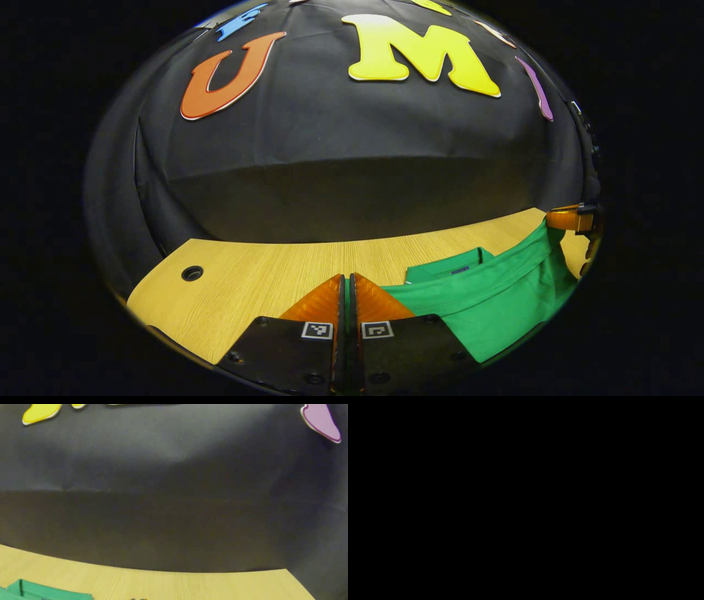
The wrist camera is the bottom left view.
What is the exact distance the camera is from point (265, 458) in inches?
10.05

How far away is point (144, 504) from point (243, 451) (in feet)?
0.616

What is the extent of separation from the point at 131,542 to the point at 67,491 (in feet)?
0.502

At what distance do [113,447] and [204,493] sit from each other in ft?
0.532

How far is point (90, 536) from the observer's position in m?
0.288

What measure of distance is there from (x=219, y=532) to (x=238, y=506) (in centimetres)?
6.3

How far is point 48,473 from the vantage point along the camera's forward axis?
0.810 ft

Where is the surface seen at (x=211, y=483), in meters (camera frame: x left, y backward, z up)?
(-0.060, -0.266, 0.033)

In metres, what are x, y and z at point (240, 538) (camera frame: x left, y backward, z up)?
(-0.129, -0.307, -0.073)

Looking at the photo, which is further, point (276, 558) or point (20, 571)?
point (276, 558)

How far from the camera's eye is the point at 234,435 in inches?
9.64

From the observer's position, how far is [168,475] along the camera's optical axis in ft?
0.848

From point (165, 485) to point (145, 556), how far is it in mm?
156

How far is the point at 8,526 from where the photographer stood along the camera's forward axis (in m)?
0.265

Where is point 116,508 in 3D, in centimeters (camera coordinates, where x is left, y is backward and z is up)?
(9.3, -27.1, -1.0)

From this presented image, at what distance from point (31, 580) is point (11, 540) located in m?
0.167

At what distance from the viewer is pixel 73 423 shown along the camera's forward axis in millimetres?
239

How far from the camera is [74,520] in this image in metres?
0.273

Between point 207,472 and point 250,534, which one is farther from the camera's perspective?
point 250,534

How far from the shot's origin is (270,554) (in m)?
0.331
